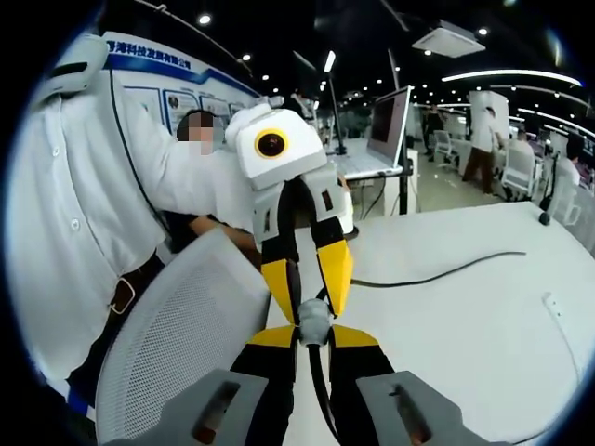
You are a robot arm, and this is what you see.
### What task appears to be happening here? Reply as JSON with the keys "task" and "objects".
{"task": "handling a cable with two grippers", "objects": ["dark cable", "grippers", "white table"]}

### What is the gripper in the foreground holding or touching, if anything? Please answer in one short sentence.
It seems to be gripping a small grey rounded piece with a dark cable attached.

### Work out how far the spot at <315, 321> is from point <268, 179>. In inches, please. Number only.
5.2

### Estimate depth: point <471, 250>. In inches, please. Number only.
13.9

### The spot at <315, 321> is how far from the camera (inches)? Number only.
4.1

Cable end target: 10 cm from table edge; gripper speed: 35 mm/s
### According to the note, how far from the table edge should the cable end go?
10 cm

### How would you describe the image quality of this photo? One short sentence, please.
It is a wide fisheye view with dark, curved corners, bright ceiling lights and a slightly soft look.

